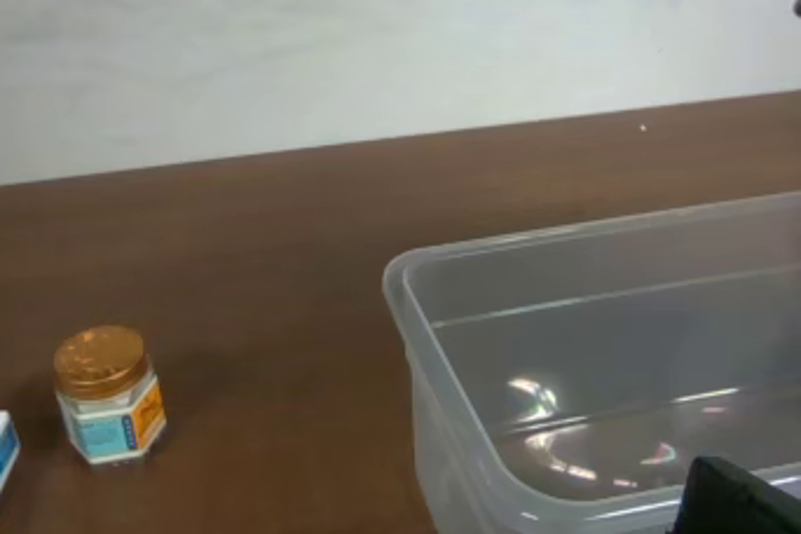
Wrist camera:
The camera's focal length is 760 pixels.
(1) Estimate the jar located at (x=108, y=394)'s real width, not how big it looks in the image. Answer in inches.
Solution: about 1.6 inches
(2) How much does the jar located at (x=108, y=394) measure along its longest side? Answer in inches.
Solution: about 2.2 inches
